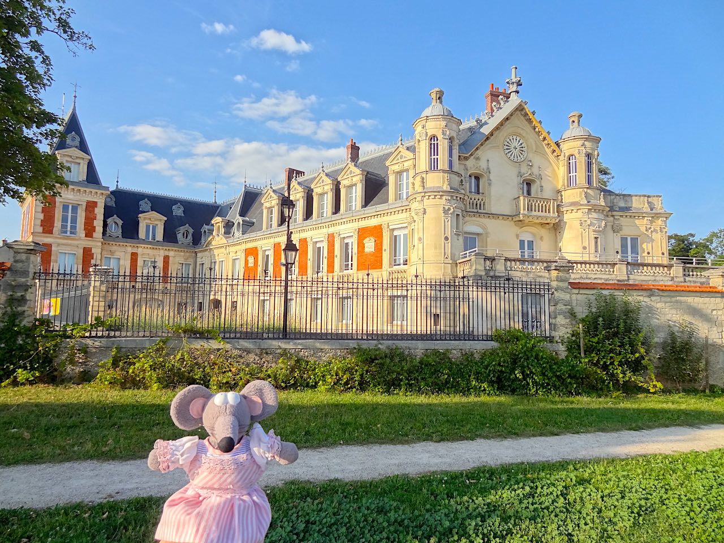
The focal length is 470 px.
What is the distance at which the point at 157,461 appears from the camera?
2.66m

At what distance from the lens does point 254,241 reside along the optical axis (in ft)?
107

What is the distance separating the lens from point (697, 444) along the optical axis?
7398mm

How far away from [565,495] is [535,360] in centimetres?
686

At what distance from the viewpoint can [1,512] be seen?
159 inches

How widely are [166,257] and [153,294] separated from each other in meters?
28.1

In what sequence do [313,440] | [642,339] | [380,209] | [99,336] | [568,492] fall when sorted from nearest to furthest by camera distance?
[568,492] < [313,440] < [99,336] < [642,339] < [380,209]

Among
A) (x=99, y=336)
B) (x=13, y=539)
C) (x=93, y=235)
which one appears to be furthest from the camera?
(x=93, y=235)

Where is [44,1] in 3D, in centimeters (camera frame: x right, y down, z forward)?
(-692, -589, 1034)

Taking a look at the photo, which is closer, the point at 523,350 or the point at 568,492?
the point at 568,492

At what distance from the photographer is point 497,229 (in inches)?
965

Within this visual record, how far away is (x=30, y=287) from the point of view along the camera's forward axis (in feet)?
33.6

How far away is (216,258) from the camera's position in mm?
36750

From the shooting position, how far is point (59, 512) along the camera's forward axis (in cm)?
411

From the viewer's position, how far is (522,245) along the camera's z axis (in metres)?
25.1

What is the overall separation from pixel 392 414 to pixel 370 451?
1.99 m

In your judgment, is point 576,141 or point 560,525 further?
point 576,141

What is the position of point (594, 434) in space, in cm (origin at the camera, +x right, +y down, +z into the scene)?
(380, 267, 775)

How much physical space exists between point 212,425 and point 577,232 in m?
24.8

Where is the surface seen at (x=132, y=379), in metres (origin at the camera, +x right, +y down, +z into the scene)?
(-4.81, 2.26, 9.94)

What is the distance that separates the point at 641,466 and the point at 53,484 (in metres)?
6.67

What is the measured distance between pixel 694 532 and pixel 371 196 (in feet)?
78.2

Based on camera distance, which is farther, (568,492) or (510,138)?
(510,138)
